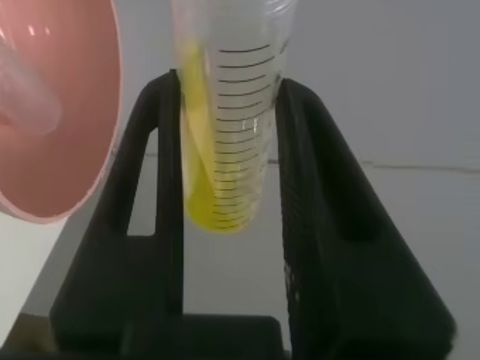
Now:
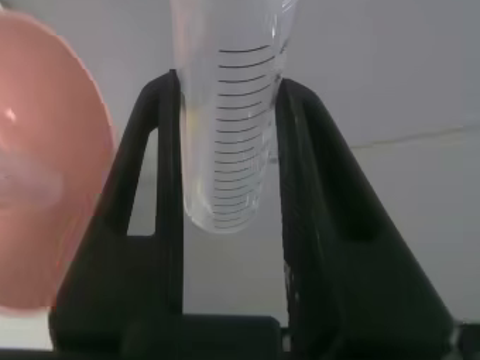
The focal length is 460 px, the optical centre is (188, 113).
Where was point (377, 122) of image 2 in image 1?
[353, 138]
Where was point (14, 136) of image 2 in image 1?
[29, 49]
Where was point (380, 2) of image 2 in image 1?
[390, 23]
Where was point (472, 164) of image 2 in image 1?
[423, 199]
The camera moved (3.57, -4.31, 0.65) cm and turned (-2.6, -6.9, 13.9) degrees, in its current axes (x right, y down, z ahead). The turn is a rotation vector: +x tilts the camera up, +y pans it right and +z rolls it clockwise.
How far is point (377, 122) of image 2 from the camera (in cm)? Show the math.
In image 1: (353, 138)
Lens distortion: small
Without the rotation = (353, 138) rotated by (2.6, 6.9, -13.9) degrees = (417, 69)
Shift in y = 69 - 122 = -53 px
Pixels from centre = 69 - 113 = -44 px
Depth = (focal length * move down - pixels from centre * move ahead) / shift = (460 * (-4.31) - (-44) * 0.65) / (-53) = (-1982.6 - (-28.6)) / (-53) = -1954 / (-53) = 36.9 cm
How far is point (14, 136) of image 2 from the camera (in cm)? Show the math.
In image 1: (29, 49)
Lens distortion: small
Without the rotation = (29, 49) rotated by (2.6, 6.9, -13.9) degrees = (75, 63)
Shift in y = 63 - 136 = -73 px
Pixels from centre = 63 - 113 = -50 px
Depth = (focal length * move down - pixels from centre * move ahead) / shift = (460 * (-4.31) - (-50) * 0.65) / (-73) = (-1982.6 - (-32.5)) / (-73) = -1950.1 / (-73) = 26.7 cm
